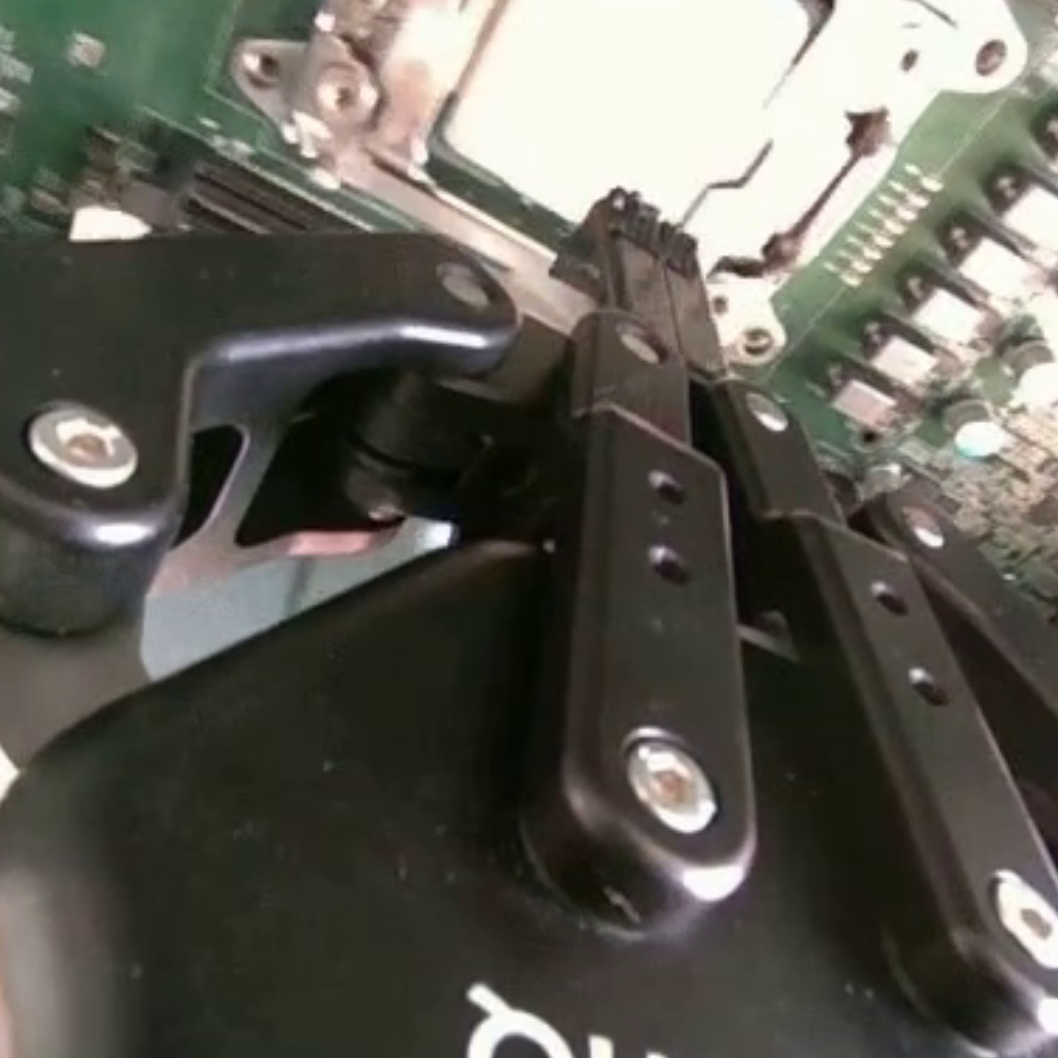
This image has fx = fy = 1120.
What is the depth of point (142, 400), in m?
0.089
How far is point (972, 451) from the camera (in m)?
0.205
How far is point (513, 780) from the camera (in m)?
0.079
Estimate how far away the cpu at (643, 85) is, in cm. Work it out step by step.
Real span ≈ 4.2 cm
Edges: (502, 14), (761, 144)
Apparent span = √((761 − 502)² + (144 − 14)²) = 290 px
Distance = focal length × real span ÷ apparent span = 1120 × 4.2 ÷ 290 = 16.2 cm
